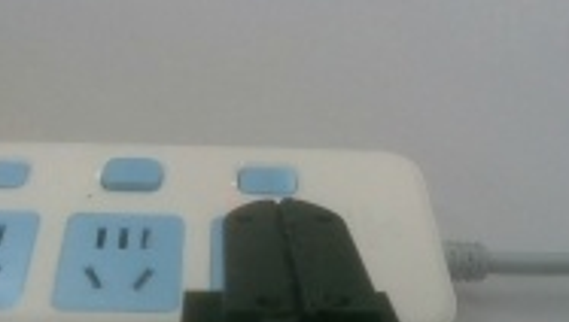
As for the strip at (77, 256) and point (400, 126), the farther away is point (400, 126).
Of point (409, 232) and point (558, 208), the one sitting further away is point (558, 208).
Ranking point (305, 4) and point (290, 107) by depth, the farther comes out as point (305, 4).
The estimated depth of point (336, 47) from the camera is 0.317 m.
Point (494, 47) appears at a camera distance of 0.329 m.
